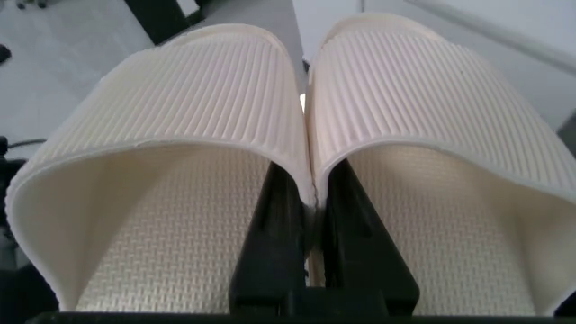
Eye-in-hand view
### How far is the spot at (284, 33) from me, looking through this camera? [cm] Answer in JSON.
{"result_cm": 145.2}

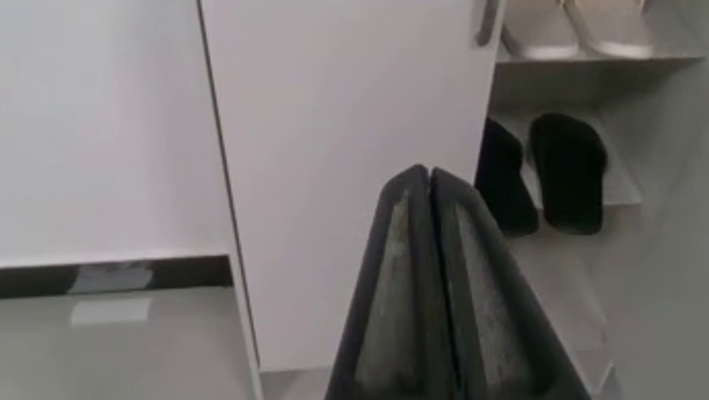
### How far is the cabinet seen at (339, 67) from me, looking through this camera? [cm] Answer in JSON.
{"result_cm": 64.8}

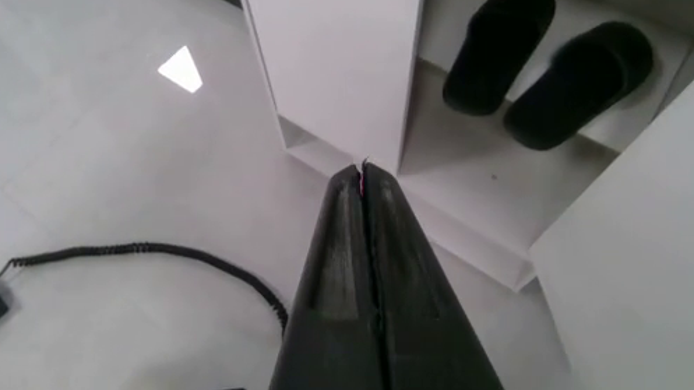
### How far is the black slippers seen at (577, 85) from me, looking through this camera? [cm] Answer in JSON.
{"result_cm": 59.5}

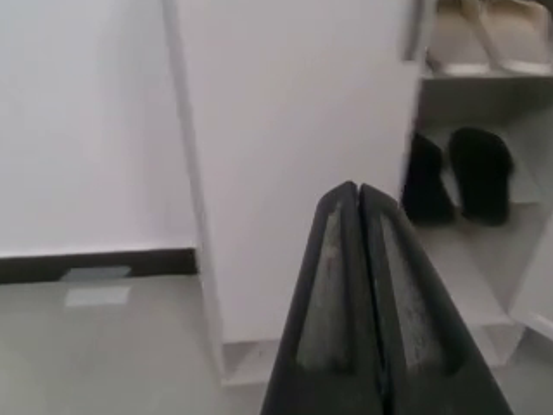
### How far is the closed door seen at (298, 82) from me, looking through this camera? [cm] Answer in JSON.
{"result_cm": 64.7}

